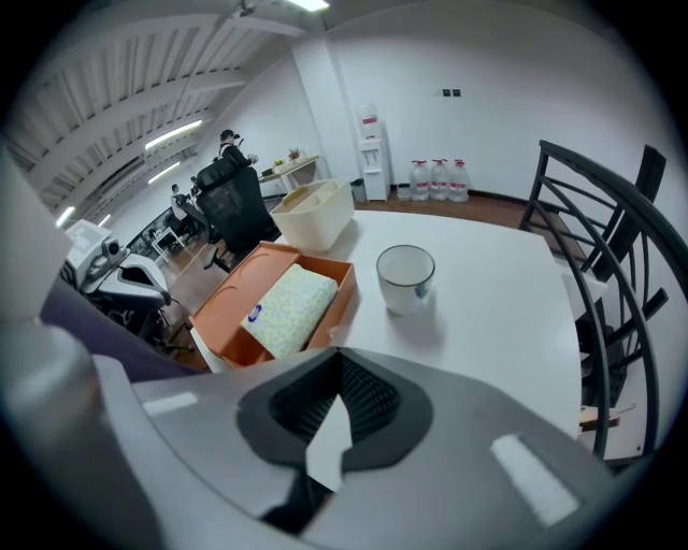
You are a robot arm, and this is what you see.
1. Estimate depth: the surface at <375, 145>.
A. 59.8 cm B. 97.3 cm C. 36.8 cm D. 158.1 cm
D
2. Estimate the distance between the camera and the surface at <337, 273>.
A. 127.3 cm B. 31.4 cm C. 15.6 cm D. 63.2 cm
B
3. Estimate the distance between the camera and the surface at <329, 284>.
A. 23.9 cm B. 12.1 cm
A
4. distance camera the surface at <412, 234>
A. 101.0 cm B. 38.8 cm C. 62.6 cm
B
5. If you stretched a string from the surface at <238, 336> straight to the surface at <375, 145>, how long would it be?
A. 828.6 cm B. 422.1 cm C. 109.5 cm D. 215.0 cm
D
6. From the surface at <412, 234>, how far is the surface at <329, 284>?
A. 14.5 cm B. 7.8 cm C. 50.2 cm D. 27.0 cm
D
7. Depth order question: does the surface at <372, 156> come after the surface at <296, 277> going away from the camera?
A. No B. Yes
B
